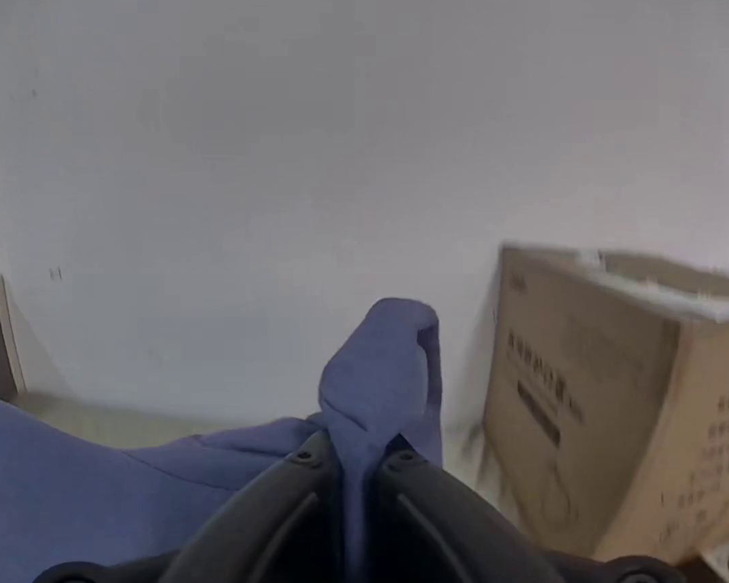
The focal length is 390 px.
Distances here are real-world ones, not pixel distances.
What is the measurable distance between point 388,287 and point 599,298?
52.2 cm

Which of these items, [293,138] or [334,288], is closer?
[293,138]

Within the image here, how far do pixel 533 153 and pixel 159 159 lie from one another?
37.31 inches

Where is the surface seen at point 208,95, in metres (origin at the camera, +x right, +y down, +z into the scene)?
(-0.385, -0.482, 0.821)

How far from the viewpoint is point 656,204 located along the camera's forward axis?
2.947 feet

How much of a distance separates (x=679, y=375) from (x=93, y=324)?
131.2cm

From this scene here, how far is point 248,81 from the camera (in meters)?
0.817

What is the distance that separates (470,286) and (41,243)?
4.103ft

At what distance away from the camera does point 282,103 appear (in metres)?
0.834

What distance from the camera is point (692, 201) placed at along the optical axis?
890mm

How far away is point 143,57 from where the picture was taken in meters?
0.782

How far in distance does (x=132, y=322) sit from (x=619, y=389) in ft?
3.681

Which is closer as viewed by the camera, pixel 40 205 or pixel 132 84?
pixel 132 84

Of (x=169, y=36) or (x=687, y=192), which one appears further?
(x=687, y=192)

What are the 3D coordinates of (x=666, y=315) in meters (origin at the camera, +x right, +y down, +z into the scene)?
(0.362, 0.032, 0.372)

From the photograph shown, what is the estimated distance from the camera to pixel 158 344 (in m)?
0.968

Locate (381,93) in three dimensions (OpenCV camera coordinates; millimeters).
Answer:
(43, -468, 835)

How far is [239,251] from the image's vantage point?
91.7 cm

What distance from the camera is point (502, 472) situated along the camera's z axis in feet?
2.716

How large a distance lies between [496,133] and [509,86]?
130mm

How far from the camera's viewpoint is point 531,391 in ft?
2.458
